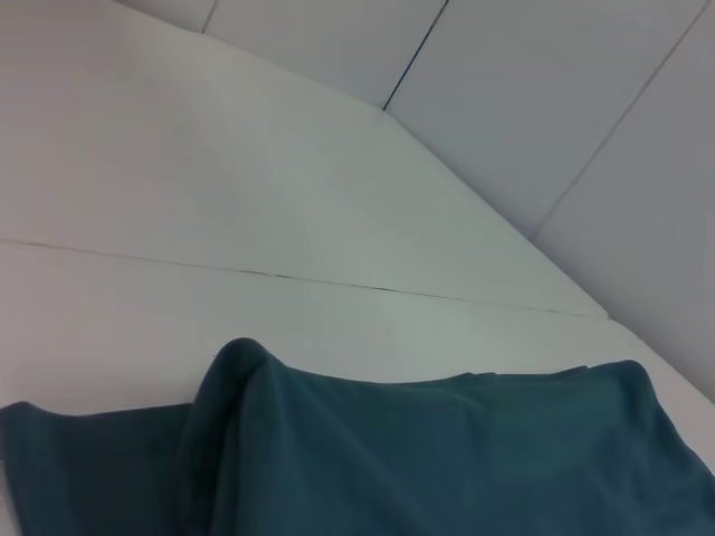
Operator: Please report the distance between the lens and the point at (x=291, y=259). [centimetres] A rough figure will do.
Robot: 55 centimetres
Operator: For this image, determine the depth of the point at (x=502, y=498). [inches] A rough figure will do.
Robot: 17 inches
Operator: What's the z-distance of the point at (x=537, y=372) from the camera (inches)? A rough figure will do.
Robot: 25 inches
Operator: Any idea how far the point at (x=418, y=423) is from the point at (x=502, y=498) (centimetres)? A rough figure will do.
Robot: 7 centimetres
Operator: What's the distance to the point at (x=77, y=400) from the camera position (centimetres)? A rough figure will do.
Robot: 31 centimetres
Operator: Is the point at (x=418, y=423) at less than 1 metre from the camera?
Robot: yes
